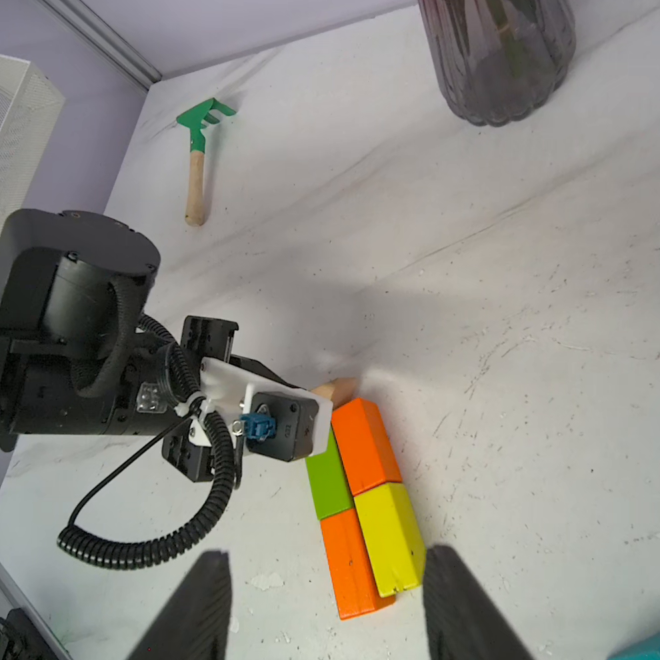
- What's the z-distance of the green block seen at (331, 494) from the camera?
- Roughly 328mm.
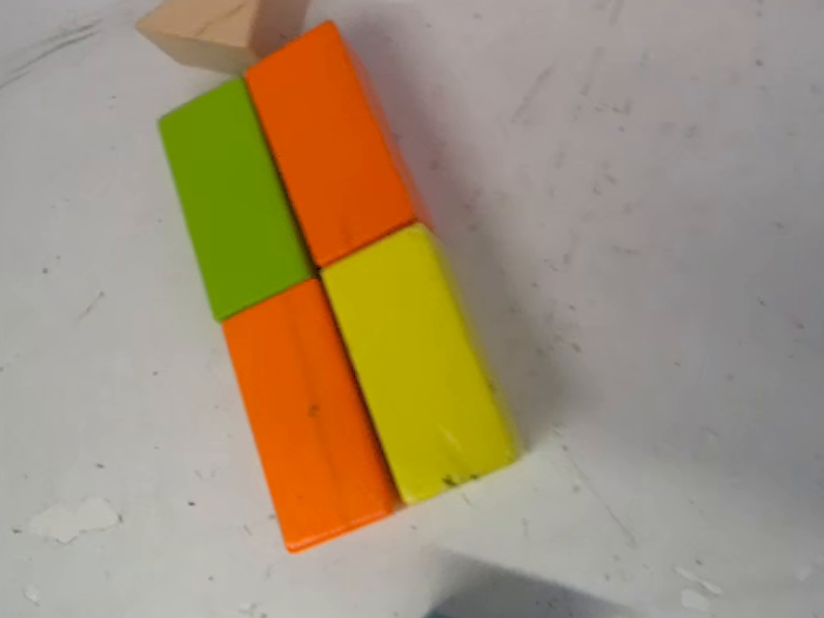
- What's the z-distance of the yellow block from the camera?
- Roughly 193mm.
